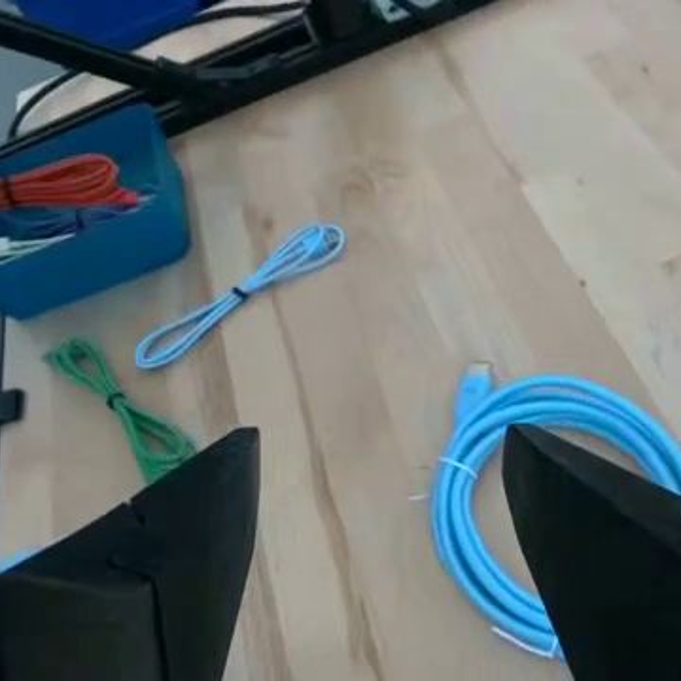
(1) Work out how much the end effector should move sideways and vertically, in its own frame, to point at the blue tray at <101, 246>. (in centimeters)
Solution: Move the gripper 17.6 cm left and 3.6 cm down.
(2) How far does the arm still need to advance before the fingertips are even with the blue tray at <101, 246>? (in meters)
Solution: 0.357 m.
